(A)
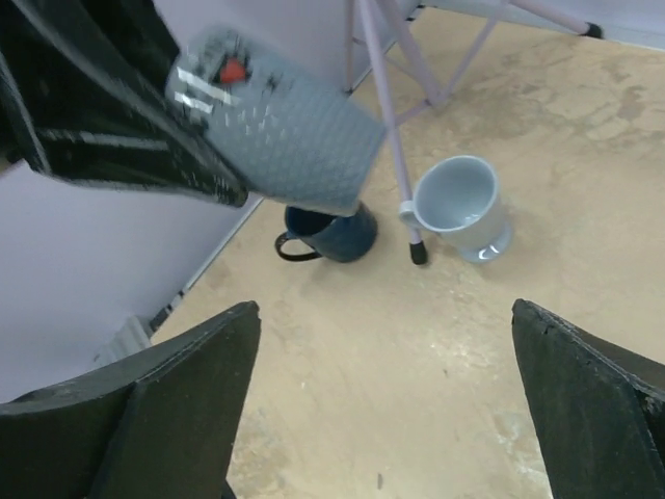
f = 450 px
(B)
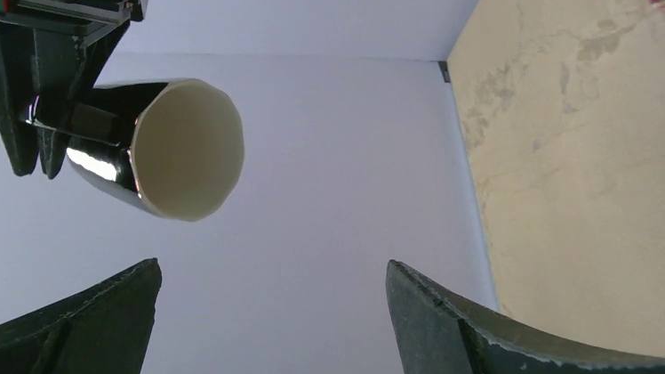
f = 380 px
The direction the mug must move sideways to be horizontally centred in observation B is right.
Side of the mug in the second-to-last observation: right.
